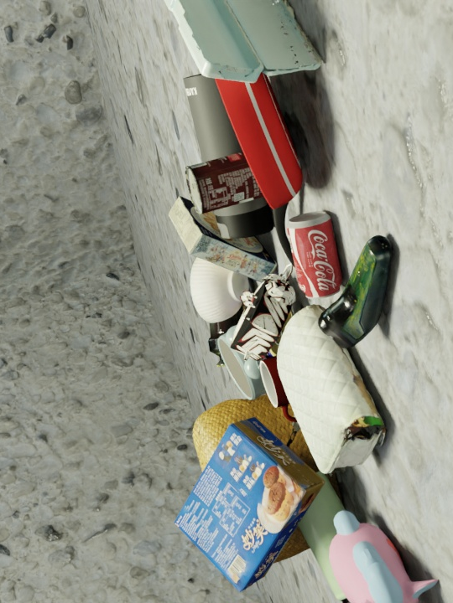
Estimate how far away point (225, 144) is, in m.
1.085
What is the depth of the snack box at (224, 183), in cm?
105.8
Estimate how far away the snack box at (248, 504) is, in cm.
116.1
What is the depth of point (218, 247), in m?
1.214
